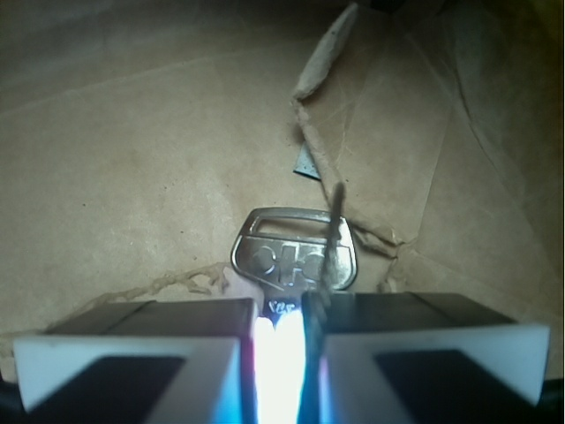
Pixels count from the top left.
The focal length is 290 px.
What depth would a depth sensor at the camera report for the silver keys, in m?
Approx. 0.071 metres.
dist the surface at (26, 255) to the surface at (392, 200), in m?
Approx. 0.094 metres.
